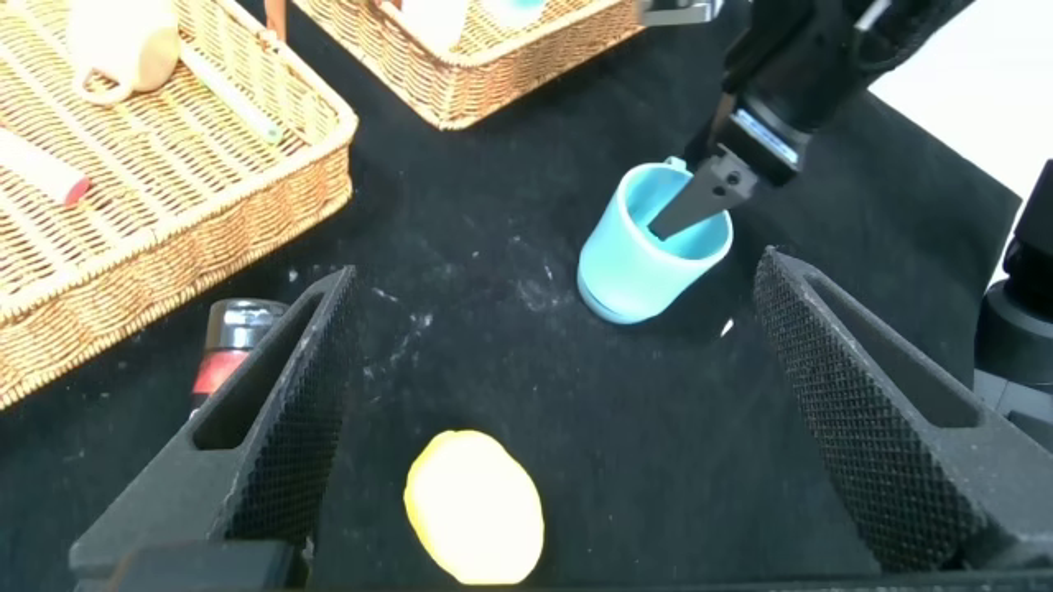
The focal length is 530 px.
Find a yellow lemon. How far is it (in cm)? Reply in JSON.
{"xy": [473, 502], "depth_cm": 25.1}
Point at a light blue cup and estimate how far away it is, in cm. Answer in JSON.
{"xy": [637, 270], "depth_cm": 33.6}
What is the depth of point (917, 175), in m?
0.603
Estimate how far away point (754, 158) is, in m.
0.283
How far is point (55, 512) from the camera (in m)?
0.248
